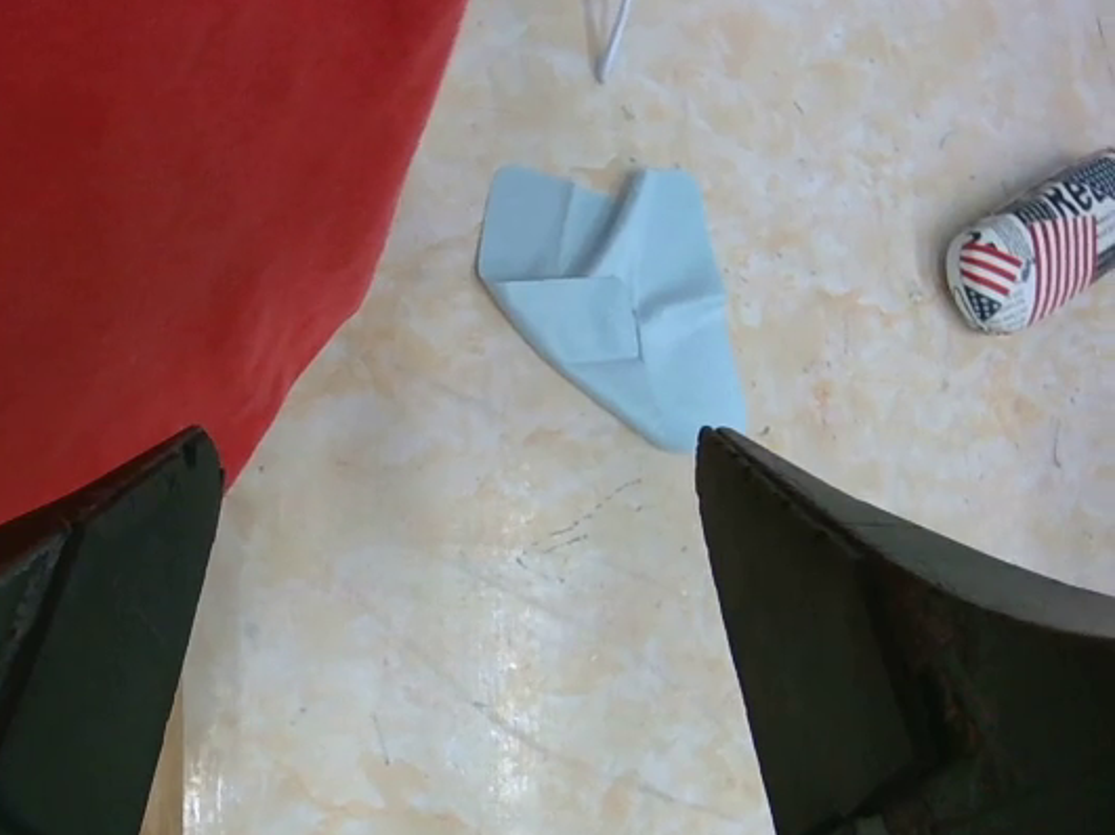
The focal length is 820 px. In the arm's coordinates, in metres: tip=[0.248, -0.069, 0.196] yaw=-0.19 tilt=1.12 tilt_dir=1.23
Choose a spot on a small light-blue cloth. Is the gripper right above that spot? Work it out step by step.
Small light-blue cloth: pixel (607, 282)
Spot straight below the gripper: (319, 497)
Gap right in the image ≈ 0.125 m
Gap up in the image ≈ 0.097 m
Image right, in the arm's axes = (cos(yaw), sin(yaw)) = (cos(-0.19), sin(-0.19)) = (0.982, -0.189)
Image up, in the arm's axes = (-sin(yaw), cos(yaw)) = (0.189, 0.982)
Move = gap right × image right + gap up × image up = 0.125 × (0.982, -0.189) + 0.097 × (0.189, 0.982) = (0.141, 0.072) m
Target = tip + move = (0.248, -0.069) + (0.141, 0.072) = (0.389, 0.003) m
Length of the move = √(0.141² + 0.072²) = 0.158 m
Lined up (within 0.02 m)? 0.158 ≥ 0.02, so no
